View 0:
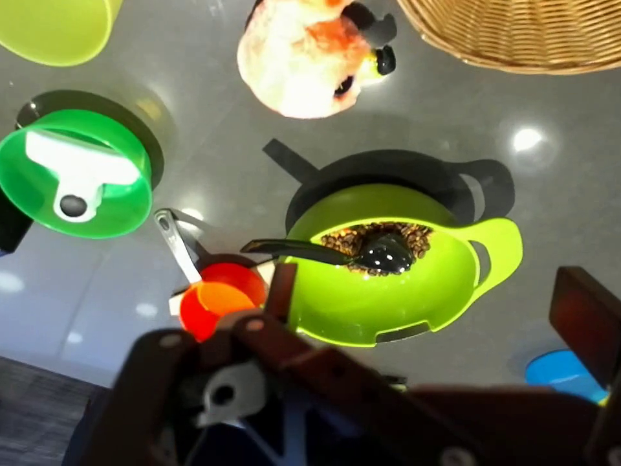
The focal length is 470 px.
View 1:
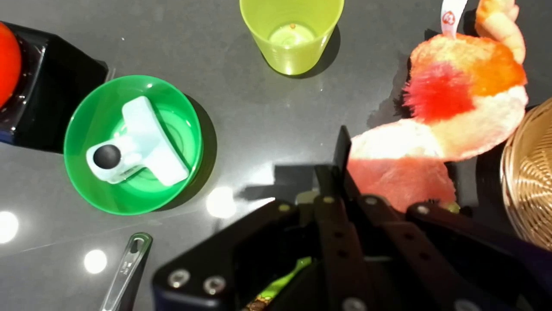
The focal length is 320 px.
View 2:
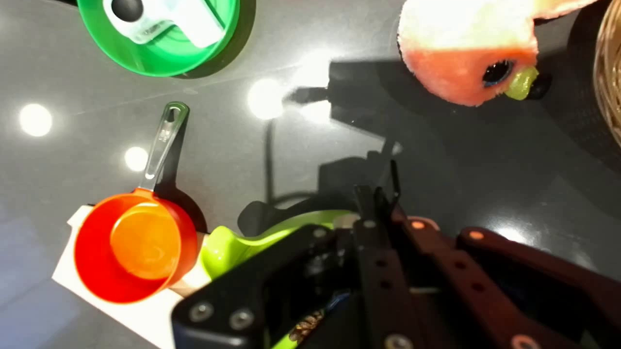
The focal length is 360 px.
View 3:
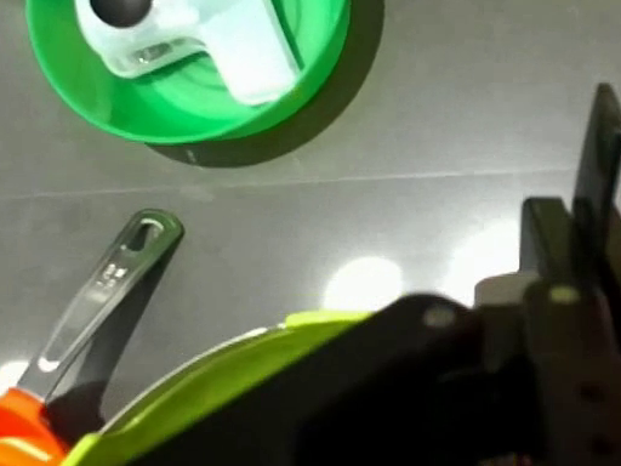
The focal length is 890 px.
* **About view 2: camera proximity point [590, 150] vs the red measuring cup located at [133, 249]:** point [590, 150]
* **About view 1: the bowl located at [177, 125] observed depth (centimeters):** 31.4
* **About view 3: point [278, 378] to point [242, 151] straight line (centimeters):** 25.0
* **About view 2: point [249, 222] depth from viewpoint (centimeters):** 33.5
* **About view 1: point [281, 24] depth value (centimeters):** 31.4
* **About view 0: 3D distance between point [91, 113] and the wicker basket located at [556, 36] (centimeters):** 35.7
